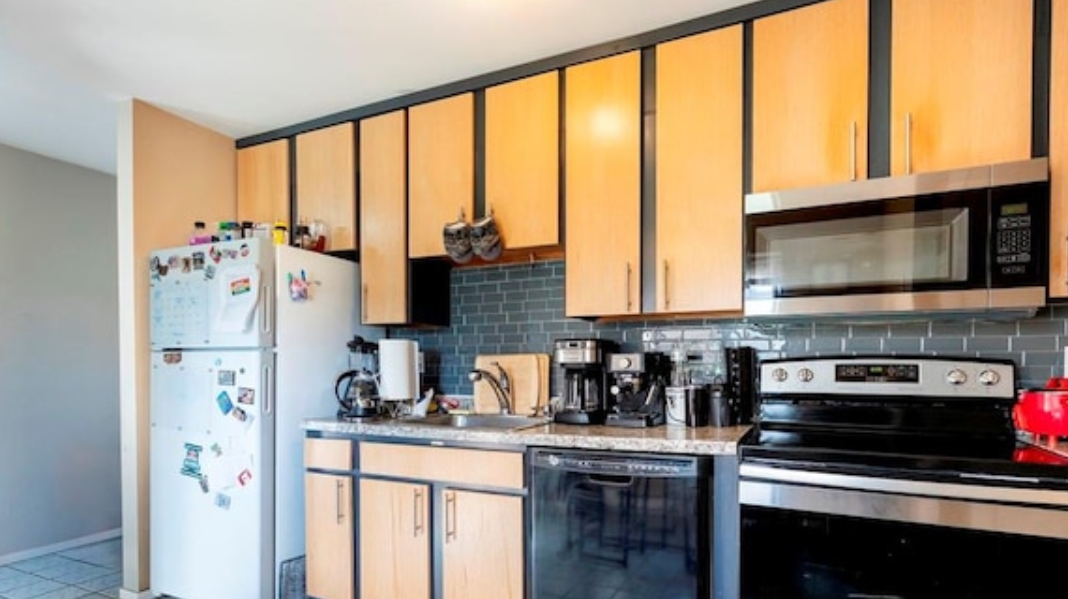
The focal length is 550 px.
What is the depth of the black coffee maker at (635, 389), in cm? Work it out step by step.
Endpoints: (639, 352), (639, 427)
True size ≈ 31.9 cm
Size in the image = 427 − 352 = 75 px
Distance from the camera = focal length × true size / size in the image = 550 × 31.9 / 75 = 233.9 cm
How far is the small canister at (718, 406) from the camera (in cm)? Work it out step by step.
Endpoints: (720, 386), (719, 427)
True size ≈ 16.3 cm
Size in the image = √((720 − 719)² + (427 − 386)²) = 41 px
Distance from the camera = focal length × true size / size in the image = 550 × 16.3 / 41 = 218.7 cm
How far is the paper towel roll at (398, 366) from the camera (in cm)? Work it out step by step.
Endpoints: (398, 338), (399, 402)
True size ≈ 31.0 cm
Size in the image = √((399 − 398)² + (402 − 338)²) = 64 px
Distance from the camera = focal length × true size / size in the image = 550 × 31.0 / 64 = 266.4 cm
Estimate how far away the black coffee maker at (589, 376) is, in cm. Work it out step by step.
Endpoints: (586, 338), (586, 425)
True size ≈ 37.0 cm
Size in the image = 425 − 338 = 87 px
Distance from the camera = focal length × true size / size in the image = 550 × 37.0 / 87 = 233.9 cm
